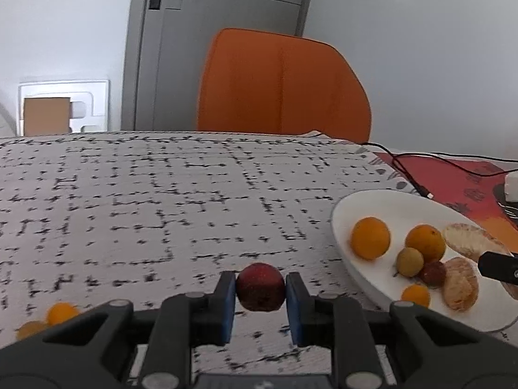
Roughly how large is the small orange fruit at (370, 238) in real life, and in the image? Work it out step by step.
Real size ~ 3.9 cm
Endpoints: (361, 258), (380, 220)
Apparent size = sqrt((380 - 361)**2 + (258 - 220)**2) = 42 px
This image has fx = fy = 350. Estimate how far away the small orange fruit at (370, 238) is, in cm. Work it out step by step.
Distance = focal length * real size / apparent size = 350 * 3.9 / 42 = 32.5 cm
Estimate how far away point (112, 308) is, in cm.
8.9
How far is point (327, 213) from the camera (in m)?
0.384
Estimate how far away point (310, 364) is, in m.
0.211
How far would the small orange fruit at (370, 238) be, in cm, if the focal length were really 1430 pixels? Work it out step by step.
Distance = focal length * real size / apparent size = 1430 * 3.9 / 42 = 132.8 cm
